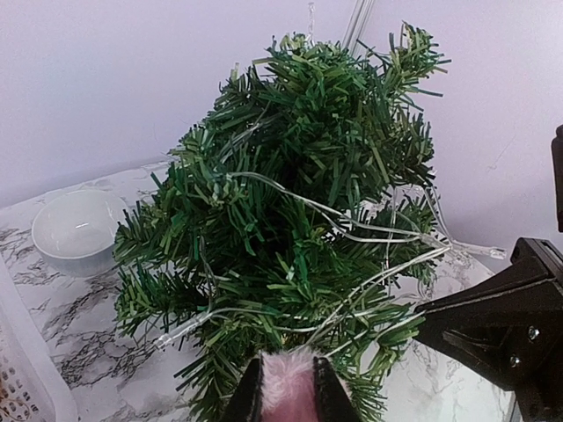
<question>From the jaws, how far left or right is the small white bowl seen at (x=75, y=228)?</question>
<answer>left by 26.3 centimetres</answer>
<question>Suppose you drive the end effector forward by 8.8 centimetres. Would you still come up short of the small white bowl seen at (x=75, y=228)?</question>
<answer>yep</answer>
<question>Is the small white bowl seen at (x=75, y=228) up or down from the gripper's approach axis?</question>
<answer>down</answer>
